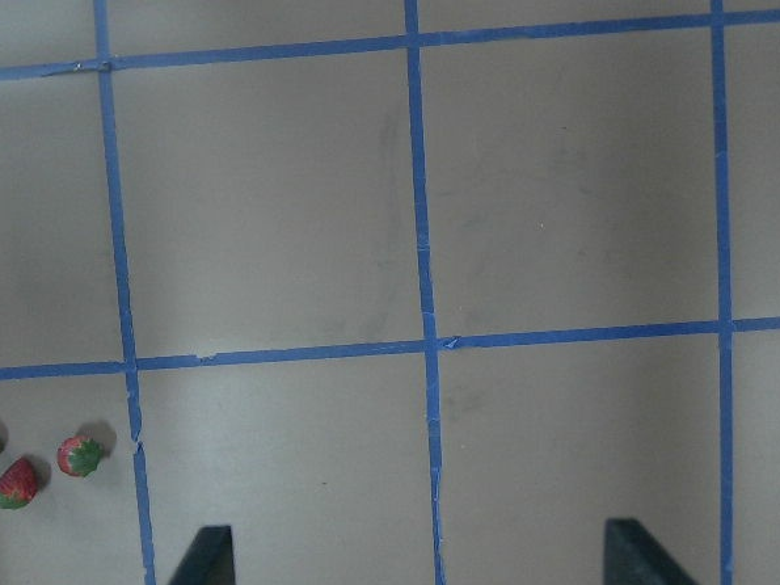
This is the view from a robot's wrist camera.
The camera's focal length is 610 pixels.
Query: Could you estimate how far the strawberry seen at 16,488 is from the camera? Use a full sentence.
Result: The strawberry seen at 16,488 appears at a camera distance of 0.476 meters.
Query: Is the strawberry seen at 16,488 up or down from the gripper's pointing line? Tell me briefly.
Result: It's down in the gripper's frame.
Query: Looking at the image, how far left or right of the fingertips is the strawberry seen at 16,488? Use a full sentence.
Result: Measured sideways from the fingers, the position of the strawberry seen at 16,488 is 0.292 meters left.
